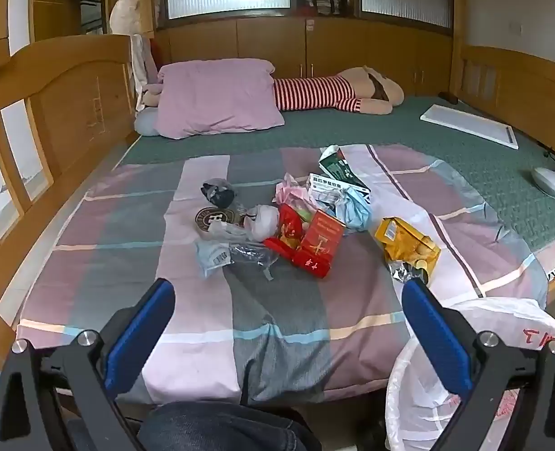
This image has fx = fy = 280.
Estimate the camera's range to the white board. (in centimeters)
roughly 105.4 cm
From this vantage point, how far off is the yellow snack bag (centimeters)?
roughly 40.6 cm
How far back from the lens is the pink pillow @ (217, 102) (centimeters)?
roughly 97.3 cm
